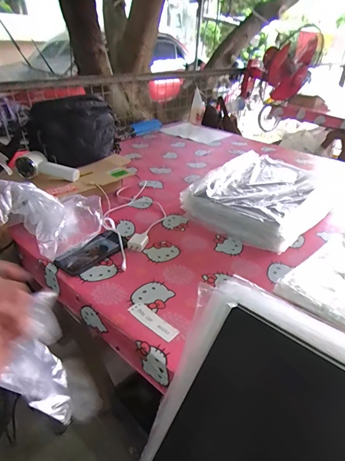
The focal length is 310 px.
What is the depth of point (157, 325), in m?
0.567
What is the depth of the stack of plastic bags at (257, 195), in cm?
90.0
